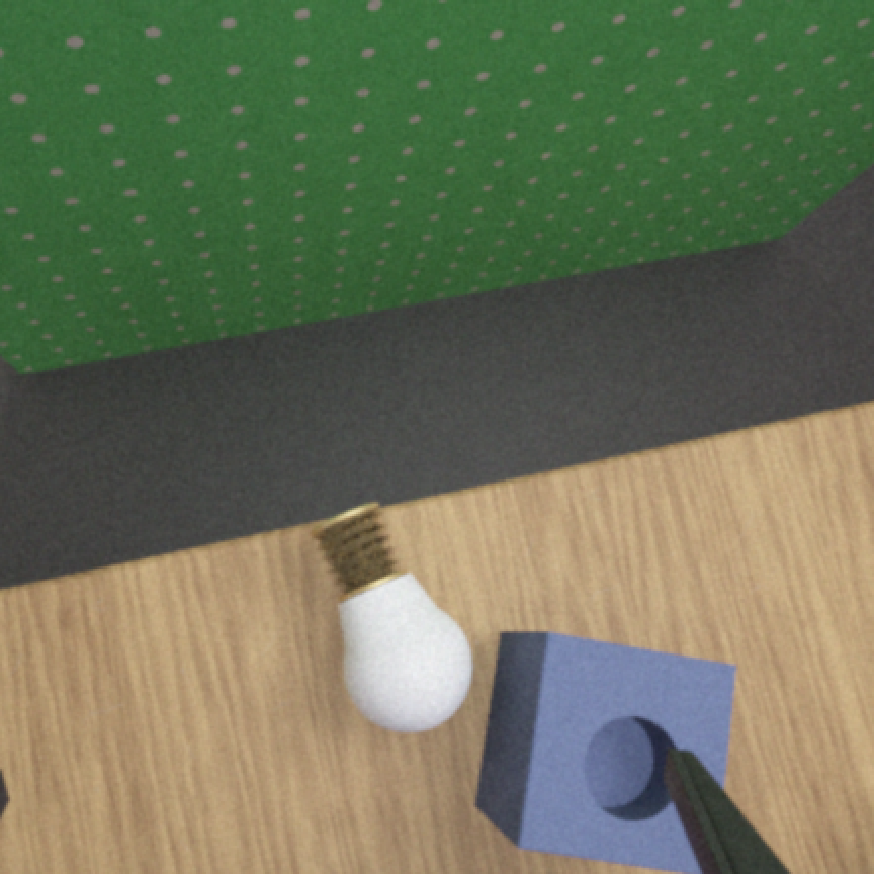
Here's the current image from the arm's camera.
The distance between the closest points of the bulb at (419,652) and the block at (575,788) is 1.3 centimetres.
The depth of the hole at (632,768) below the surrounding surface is 2.0 centimetres.
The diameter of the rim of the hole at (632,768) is 2.9 centimetres.
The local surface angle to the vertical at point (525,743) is 2°.
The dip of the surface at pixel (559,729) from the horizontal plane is 0°.
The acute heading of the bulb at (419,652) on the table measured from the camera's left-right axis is 66°.
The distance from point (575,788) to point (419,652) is 5.9 centimetres.
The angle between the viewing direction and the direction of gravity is 16°.
